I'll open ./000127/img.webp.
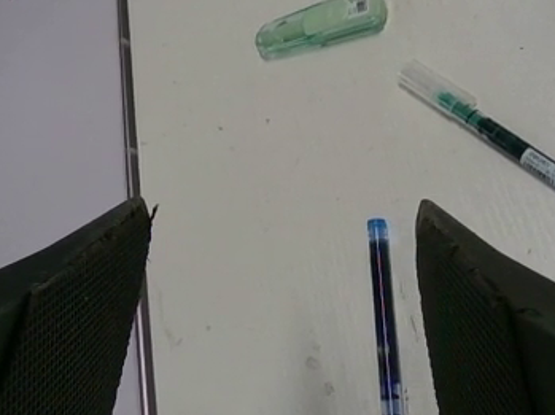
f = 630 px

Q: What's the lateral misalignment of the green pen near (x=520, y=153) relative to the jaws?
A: right by 10.6 cm
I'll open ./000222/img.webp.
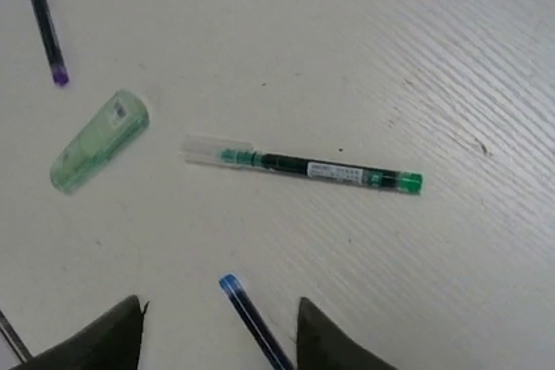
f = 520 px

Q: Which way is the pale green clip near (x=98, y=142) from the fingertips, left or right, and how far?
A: left by 8.7 cm
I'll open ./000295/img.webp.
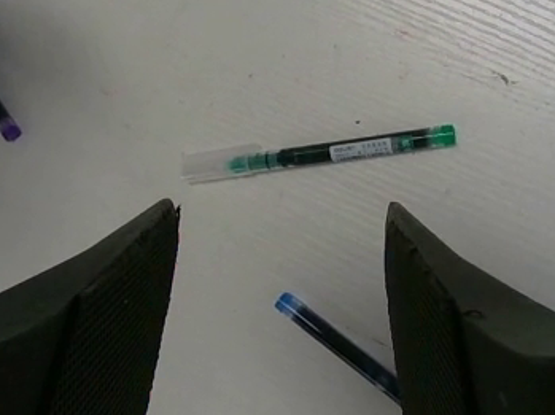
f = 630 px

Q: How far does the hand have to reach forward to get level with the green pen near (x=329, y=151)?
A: 10.6 cm
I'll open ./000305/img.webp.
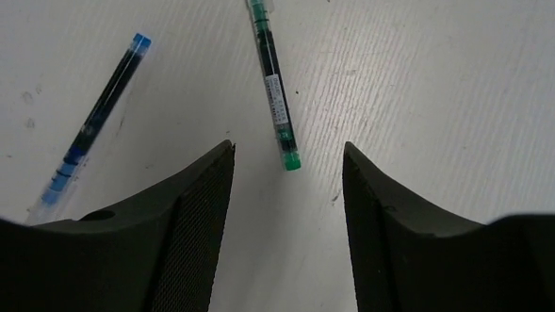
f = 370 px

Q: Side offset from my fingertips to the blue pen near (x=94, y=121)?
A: left by 11.5 cm
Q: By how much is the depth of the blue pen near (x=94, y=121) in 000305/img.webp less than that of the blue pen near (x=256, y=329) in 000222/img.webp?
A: 7.9 cm
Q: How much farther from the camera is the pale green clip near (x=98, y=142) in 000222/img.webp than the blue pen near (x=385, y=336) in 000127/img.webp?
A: 4.4 cm
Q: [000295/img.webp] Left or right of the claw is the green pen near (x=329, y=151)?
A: right
